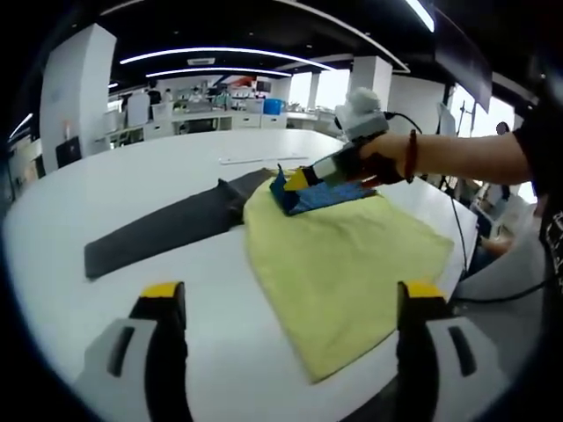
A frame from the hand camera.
measured depth of pixel column 318, row 98: 224.8 inches.
pixel column 319, row 102 distance to camera: 225.0 inches.
lens-to-pixel column 350, row 69 distance: 174.4 inches.
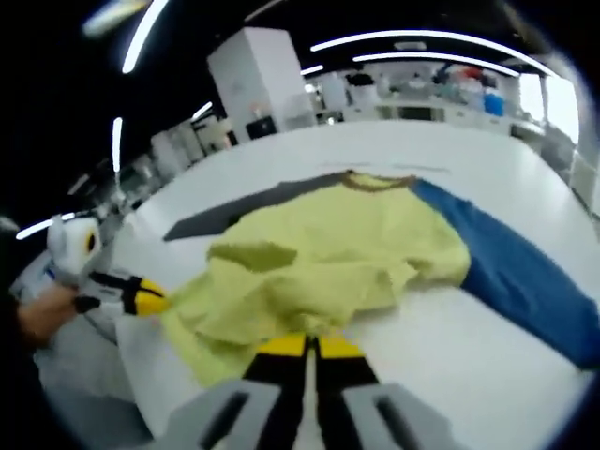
measured depth of pixel column 457, row 330: 4.4 inches.
pixel column 256, row 209 distance to camera: 13.9 inches.
lens-to-pixel column 346, row 276 distance: 5.1 inches.
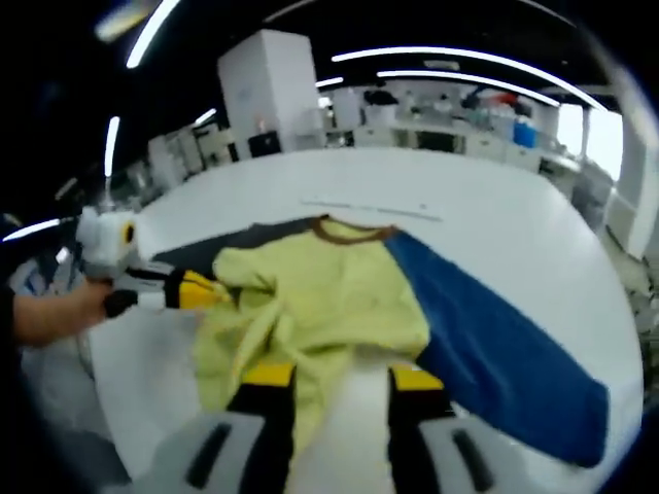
measured depth of pixel column 511, row 288: 7.9 inches.
pixel column 378, row 114 distance to camera: 73.0 inches.
lens-to-pixel column 192, row 168 distance: 172.3 inches.
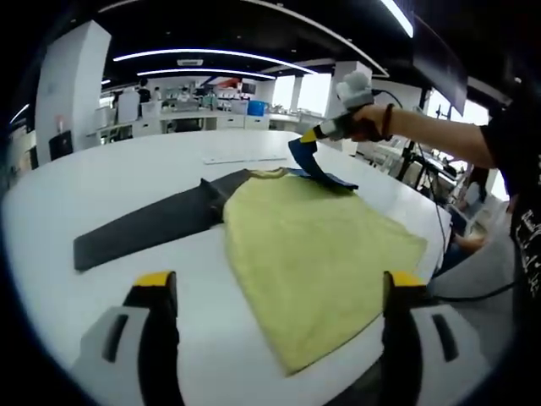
measured depth of pixel column 319, row 121: 106.8 inches.
pixel column 291, row 203 distance to camera: 14.4 inches.
lens-to-pixel column 310, row 337 distance: 5.4 inches.
